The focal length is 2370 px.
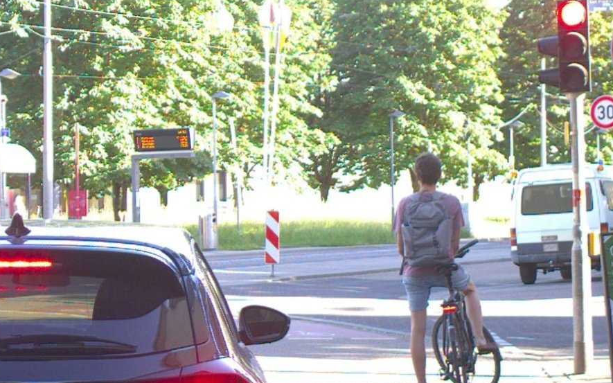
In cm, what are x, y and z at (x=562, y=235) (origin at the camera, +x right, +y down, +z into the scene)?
(479, 82, 4476)

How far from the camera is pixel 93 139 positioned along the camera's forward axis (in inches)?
2989

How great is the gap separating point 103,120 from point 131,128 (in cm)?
99

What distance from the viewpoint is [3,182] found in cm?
6315

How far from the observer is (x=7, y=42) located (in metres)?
73.7

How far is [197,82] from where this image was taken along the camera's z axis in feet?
255

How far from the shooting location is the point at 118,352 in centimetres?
697

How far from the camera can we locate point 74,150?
76.2 meters

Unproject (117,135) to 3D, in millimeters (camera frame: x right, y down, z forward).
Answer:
(-6004, -1773, 75408)

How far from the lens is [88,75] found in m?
75.6

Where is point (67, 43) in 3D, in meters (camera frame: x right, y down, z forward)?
(-7.54, -4.64, 74.84)

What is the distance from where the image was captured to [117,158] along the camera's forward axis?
76.1 m

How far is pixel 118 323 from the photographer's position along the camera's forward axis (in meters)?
7.18
